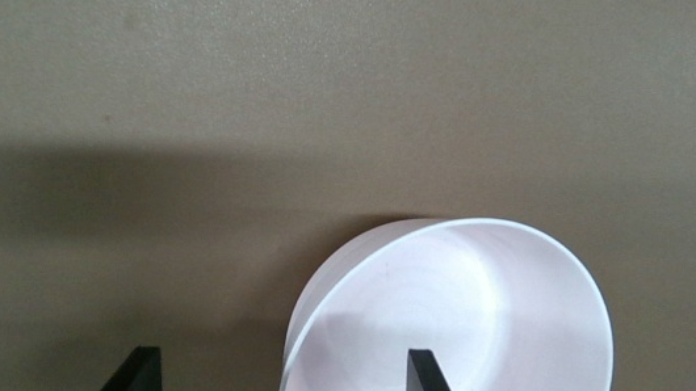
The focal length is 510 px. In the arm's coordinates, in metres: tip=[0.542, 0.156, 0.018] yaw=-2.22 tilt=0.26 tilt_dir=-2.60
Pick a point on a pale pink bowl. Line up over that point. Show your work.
Pale pink bowl: pixel (457, 352)
Where the gripper would land: (271, 324)
Gap right in the picture ≈ 0.078 m
Gap up in the picture ≈ -0.022 m
Picture right, in the arm's axes = (cos(yaw), sin(yaw)) = (cos(-2.22), sin(-2.22)) = (-0.605, -0.797)
Picture up, in the arm's axes = (-sin(yaw), cos(yaw)) = (0.797, -0.605)
Move = gap right * picture right + gap up * picture up = 0.078 * (-0.605, -0.797) + (-0.022) * (0.797, -0.605) = (-0.065, -0.049) m
New position = tip + move = (0.542, 0.156) + (-0.065, -0.049) = (0.477, 0.107) m
Distance to move = sqrt((-0.065)^2 + (-0.049)^2) = 0.081 m
Lined up before the move (within 0.02 m)? 0.081 >= 0.02, so no
